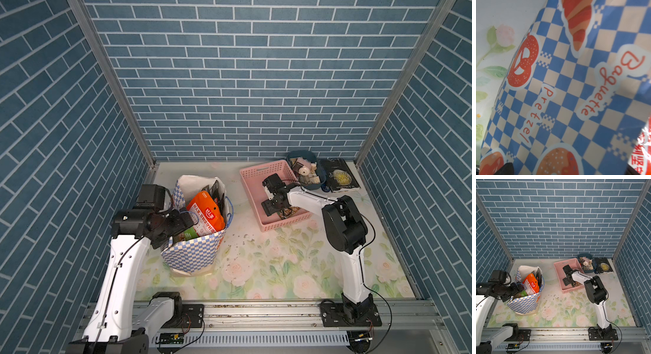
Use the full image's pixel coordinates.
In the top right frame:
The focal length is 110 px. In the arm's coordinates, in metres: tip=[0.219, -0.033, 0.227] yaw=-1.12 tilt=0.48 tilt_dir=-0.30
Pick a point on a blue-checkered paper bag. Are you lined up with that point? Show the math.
Blue-checkered paper bag: pixel (581, 90)
Where the gripper would land: (538, 110)
Offset right in the picture ≈ 0.007 m
Offset up in the picture ≈ 0.059 m
Picture right, in the arm's axes = (cos(yaw), sin(yaw)) = (cos(-1.12), sin(-1.12)) = (0.436, -0.900)
Picture up, in the arm's axes = (-sin(yaw), cos(yaw)) = (0.900, 0.436)
Move = offset right * picture right + offset up * picture up = 0.007 * (0.436, -0.900) + 0.059 * (0.900, 0.436) = (0.056, 0.019) m
New position = tip + move = (0.219, -0.033) + (0.056, 0.019) = (0.275, -0.014) m
Distance to move = sqrt(0.056^2 + 0.019^2) = 0.059 m
Lined up (within 0.02 m)? 0.059 >= 0.02, so no
